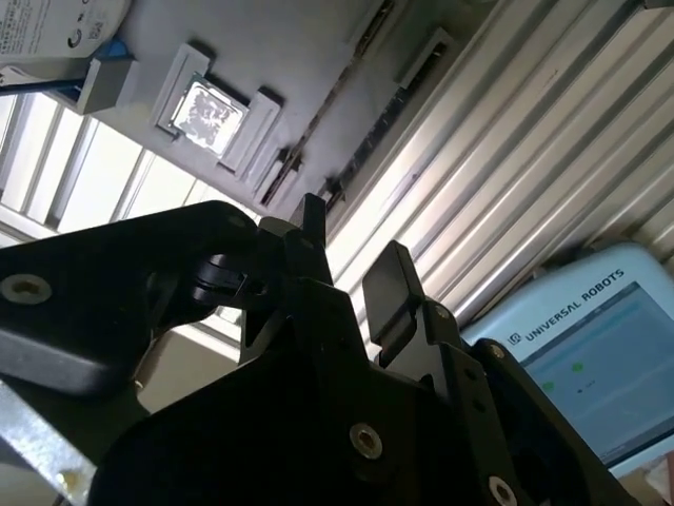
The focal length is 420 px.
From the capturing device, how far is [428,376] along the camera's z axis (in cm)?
9.6

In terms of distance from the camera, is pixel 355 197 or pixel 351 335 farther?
pixel 355 197

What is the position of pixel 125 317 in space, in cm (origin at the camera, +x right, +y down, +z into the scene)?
(-3.5, 1.1, 7.0)

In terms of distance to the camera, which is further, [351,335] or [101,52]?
[101,52]

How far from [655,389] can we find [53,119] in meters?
0.489

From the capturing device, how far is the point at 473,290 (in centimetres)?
32.8

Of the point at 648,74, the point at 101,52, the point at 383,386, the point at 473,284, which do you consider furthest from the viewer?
the point at 473,284

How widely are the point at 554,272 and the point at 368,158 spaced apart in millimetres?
154

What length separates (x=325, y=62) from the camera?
9.66 inches

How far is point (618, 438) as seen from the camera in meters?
0.360

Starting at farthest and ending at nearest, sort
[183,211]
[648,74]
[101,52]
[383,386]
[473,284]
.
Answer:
[473,284], [648,74], [101,52], [183,211], [383,386]

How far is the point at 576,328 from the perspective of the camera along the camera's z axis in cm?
30.5

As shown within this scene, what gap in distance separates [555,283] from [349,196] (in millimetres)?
156

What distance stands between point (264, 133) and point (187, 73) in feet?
0.180

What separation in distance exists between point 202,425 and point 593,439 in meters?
0.412

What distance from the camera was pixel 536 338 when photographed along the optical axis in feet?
1.012

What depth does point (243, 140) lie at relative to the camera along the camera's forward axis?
0.852ft

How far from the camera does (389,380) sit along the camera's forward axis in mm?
80

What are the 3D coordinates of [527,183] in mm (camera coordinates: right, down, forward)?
(132, -47, 287)

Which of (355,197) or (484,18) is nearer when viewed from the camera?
(484,18)

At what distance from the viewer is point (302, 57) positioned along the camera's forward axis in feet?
0.802

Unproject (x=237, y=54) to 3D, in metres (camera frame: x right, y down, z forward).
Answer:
(-0.058, -0.117, 0.244)

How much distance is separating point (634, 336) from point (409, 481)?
32.7 cm
